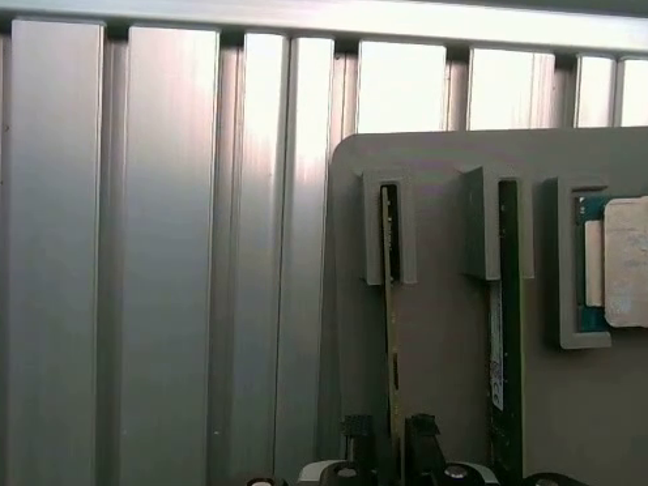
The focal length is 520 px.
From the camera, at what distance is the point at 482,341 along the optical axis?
0.175m

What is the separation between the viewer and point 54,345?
18.6 centimetres

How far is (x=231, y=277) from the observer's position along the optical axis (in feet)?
0.607

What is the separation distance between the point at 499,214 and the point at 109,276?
0.135 metres

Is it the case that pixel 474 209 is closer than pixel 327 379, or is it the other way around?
pixel 474 209

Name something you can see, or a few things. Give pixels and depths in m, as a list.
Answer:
- ram (395, 353): 0.160 m

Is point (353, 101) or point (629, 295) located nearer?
point (629, 295)

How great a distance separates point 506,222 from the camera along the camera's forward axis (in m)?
0.153

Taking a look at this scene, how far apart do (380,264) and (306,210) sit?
0.131ft

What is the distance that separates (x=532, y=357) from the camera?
175 millimetres

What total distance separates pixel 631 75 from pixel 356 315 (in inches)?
5.26

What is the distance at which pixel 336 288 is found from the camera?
18.3 cm

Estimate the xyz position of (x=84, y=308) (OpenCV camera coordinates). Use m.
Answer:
(-0.084, 0.023, 0.186)

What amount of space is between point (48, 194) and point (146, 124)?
4.2 centimetres

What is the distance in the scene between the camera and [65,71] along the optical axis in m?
0.184

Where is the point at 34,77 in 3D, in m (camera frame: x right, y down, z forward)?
(-0.100, -0.057, 0.184)

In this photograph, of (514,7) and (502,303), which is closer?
(502,303)

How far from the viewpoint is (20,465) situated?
18.7cm
